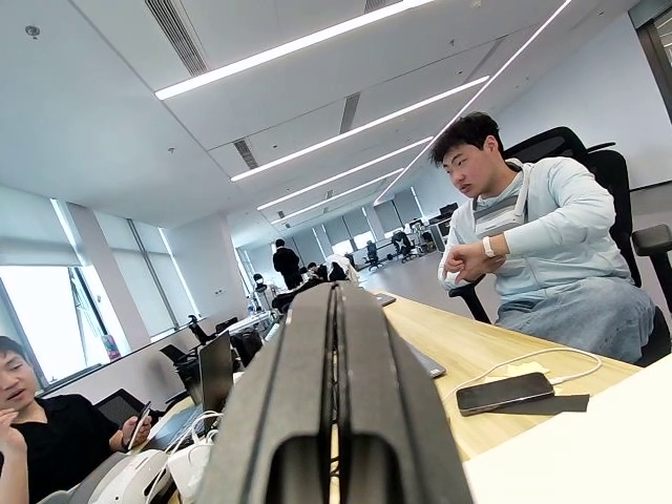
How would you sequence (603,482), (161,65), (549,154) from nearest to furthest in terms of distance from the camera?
1. (603,482)
2. (549,154)
3. (161,65)

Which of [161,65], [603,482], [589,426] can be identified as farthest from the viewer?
[161,65]

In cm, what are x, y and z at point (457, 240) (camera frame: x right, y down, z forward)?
(47.1, -11.2, 123.0)

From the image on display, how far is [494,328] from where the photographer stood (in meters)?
0.830

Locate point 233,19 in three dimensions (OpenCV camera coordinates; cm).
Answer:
(-66.3, -163.2, 207.5)

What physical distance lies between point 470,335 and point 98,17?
2393mm

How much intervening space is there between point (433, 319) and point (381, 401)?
1.071 metres

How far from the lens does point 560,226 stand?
824mm

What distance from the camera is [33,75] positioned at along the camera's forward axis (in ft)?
6.038

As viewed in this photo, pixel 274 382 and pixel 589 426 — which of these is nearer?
pixel 274 382

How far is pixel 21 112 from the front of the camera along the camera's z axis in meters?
2.059

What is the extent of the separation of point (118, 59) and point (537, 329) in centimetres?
267.4

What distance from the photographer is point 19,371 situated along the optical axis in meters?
0.980

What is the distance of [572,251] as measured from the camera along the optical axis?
37.61 inches

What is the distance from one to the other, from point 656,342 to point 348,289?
1.113m

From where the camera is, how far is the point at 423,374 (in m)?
0.067

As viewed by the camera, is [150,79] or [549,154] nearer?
[549,154]

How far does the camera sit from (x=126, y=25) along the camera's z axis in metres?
1.805

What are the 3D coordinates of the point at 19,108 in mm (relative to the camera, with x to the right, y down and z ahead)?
(-2048, -1045, 2019)

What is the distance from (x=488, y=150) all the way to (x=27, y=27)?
2.296 m

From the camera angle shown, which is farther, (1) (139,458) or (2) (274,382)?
(1) (139,458)

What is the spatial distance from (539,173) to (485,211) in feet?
0.599

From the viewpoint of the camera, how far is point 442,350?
0.818 m
